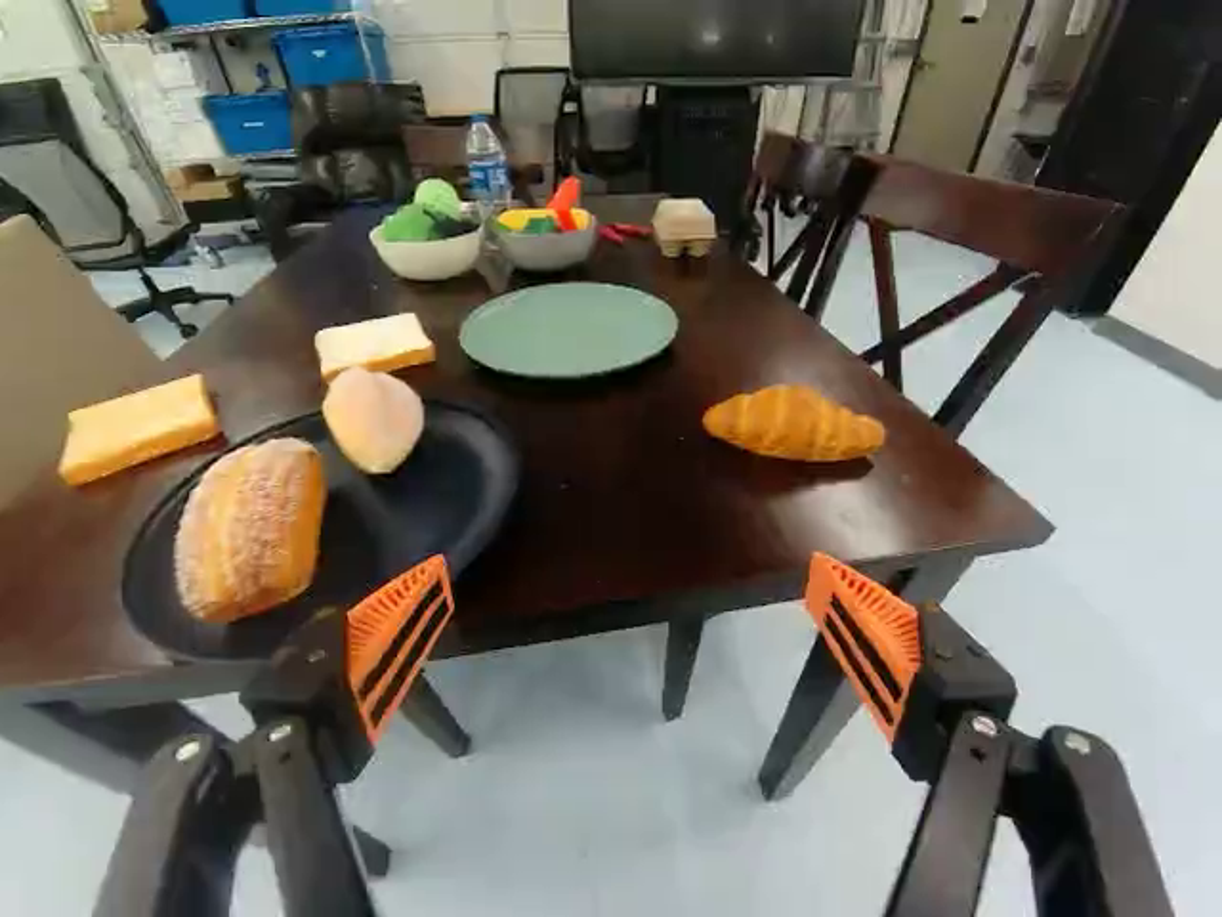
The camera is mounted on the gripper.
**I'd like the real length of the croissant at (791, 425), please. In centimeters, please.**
about 13.7 cm

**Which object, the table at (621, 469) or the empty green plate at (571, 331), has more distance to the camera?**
the empty green plate

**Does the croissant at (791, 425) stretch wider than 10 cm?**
no

